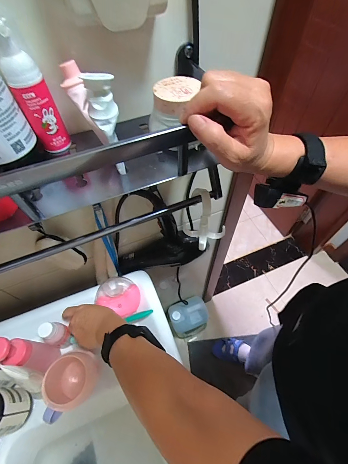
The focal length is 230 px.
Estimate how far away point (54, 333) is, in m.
0.479
